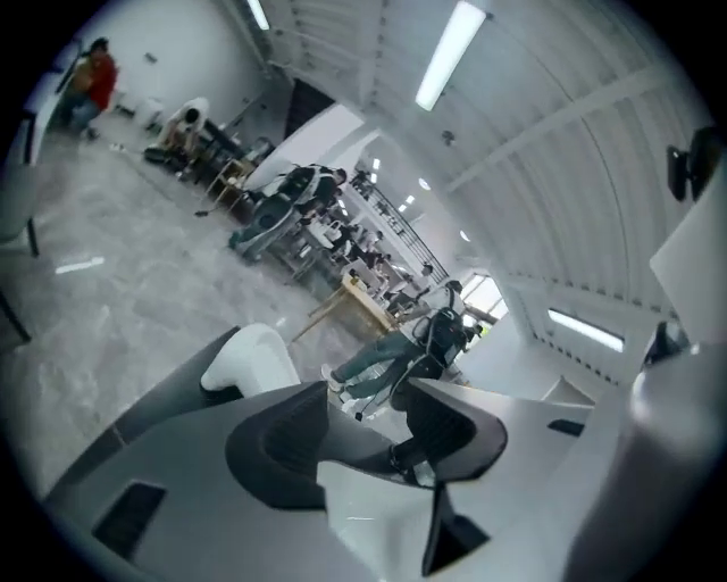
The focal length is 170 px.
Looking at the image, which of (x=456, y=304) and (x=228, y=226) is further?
(x=228, y=226)

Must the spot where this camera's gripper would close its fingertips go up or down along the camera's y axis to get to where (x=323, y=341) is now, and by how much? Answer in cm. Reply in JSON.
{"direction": "down", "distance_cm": 51.0}

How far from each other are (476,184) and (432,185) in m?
0.663

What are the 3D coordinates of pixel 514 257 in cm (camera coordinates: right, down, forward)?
(234.0, -57.1, 219.8)

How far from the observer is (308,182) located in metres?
1.578

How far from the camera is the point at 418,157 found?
83.73 inches

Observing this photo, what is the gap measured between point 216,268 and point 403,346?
5.923ft

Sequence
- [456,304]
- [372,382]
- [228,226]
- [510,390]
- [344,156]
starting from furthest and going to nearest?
[510,390] → [344,156] → [228,226] → [372,382] → [456,304]

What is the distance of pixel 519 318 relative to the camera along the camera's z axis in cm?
283.7

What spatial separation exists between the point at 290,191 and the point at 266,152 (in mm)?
2646

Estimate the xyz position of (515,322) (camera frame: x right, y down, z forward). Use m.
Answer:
(3.139, 0.606, 2.931)

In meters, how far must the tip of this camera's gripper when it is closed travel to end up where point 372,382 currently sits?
1.555

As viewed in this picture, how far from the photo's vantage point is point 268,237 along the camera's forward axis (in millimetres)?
1705

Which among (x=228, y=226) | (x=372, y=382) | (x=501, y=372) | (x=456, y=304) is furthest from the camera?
(x=501, y=372)

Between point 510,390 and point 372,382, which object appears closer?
point 372,382

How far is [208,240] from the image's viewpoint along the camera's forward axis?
139.5 cm

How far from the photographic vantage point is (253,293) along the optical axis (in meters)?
1.541

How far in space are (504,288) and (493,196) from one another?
174.2cm

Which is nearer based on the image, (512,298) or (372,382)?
(372,382)

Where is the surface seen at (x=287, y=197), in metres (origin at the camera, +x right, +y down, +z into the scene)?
(-0.838, -1.037, 1.617)

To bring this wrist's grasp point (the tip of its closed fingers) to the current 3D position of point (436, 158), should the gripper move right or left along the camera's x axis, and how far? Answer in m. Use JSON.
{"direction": "right", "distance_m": 1.033}

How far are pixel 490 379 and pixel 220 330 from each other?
4.707 metres

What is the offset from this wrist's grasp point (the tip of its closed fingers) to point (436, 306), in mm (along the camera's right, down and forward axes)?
(549, 48, 1184)

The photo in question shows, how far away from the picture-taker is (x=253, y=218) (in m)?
1.633

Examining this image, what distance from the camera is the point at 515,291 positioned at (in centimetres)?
264.4

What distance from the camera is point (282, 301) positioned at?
6.048 feet

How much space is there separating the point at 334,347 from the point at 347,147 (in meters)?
2.773
